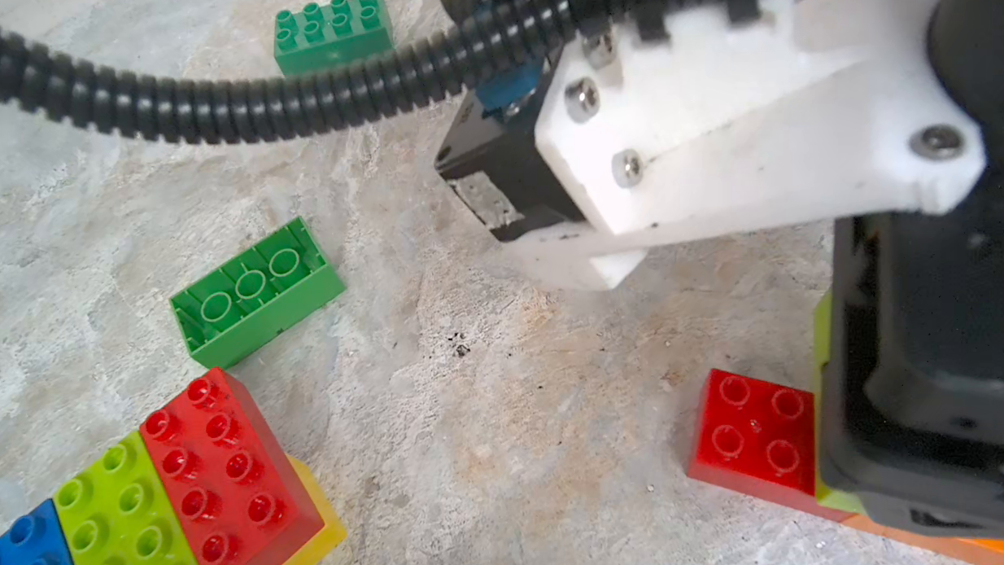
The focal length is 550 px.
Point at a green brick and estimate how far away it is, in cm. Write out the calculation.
Location: (266, 288)
Endpoints: (229, 261), (277, 335)
Apparent size = sqrt((277 - 229)**2 + (335 - 261)**2) = 88 px
Physical size ~ 3.8 cm
Distance = focal length * physical size / apparent size = 550 * 3.8 / 88 = 23.8 cm
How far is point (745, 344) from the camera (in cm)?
20.3
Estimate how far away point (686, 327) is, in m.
0.210
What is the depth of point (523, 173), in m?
0.109
